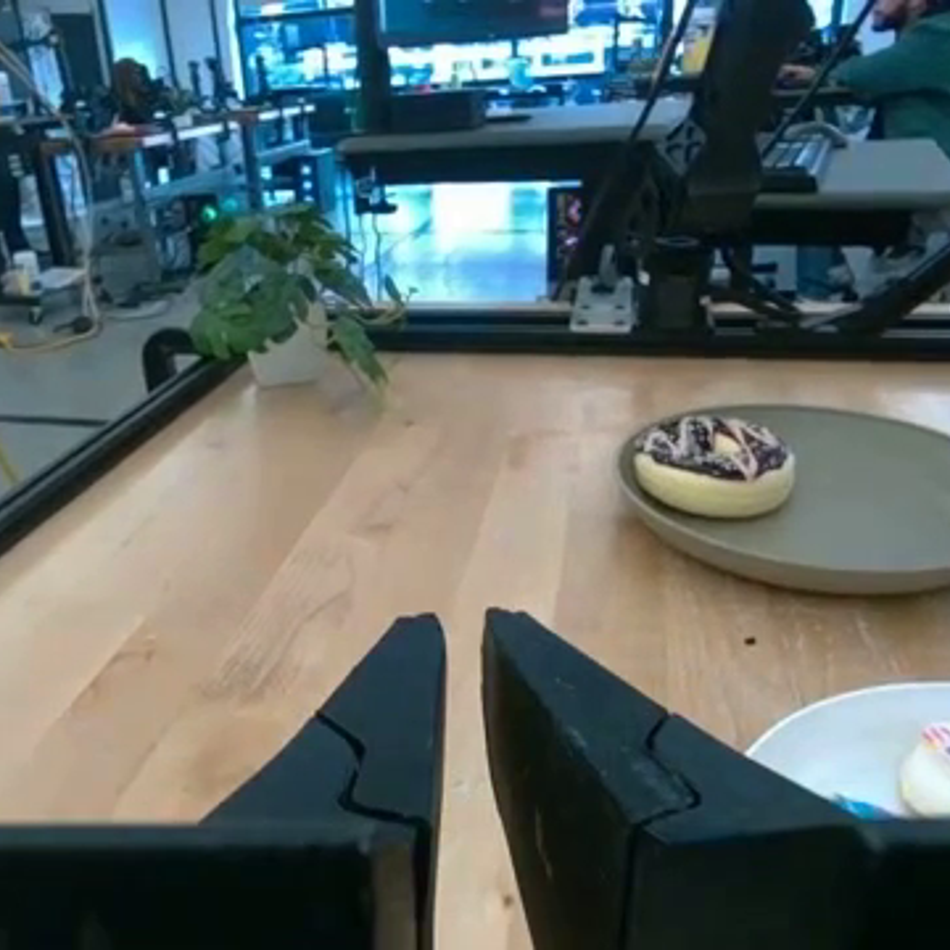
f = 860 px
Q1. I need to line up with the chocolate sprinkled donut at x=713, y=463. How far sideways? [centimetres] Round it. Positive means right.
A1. 16

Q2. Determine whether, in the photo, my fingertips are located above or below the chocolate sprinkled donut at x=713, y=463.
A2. below

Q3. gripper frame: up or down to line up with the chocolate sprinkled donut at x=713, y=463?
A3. down

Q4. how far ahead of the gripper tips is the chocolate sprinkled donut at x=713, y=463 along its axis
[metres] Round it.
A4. 0.31

